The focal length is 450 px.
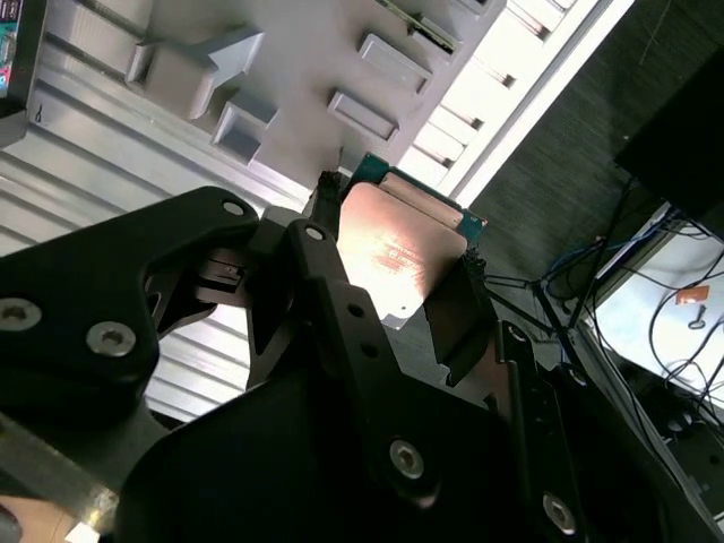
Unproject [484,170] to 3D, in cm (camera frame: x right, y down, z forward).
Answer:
(10.9, -8.7, 39.1)

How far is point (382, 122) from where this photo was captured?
1.169 feet

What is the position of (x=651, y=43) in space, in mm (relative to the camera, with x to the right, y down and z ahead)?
(704, -547, 1073)

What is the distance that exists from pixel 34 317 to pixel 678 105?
4.599ft

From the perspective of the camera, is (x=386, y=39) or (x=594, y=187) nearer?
(x=386, y=39)

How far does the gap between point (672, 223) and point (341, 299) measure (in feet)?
4.447

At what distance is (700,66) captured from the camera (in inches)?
43.23

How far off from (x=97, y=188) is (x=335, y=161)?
0.726 ft

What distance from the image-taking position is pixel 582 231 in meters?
1.364

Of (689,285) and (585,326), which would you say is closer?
(585,326)

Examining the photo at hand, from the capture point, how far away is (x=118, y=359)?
0.199 feet

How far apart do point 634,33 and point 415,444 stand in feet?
4.367

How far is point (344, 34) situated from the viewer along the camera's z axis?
33.0 cm

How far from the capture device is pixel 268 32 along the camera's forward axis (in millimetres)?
331

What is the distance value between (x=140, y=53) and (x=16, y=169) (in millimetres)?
191

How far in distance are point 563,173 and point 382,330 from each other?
4.405 ft

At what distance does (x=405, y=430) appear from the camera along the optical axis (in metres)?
0.066

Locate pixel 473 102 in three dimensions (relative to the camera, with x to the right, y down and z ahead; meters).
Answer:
(0.092, -0.135, 0.361)

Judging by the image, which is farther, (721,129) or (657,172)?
(657,172)

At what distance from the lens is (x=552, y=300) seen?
1.460 meters

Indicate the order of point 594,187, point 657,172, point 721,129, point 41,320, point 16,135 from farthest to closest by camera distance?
point 594,187 > point 657,172 > point 721,129 > point 16,135 > point 41,320

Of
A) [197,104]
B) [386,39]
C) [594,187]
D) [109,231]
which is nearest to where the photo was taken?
[109,231]

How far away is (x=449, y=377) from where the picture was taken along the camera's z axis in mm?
129
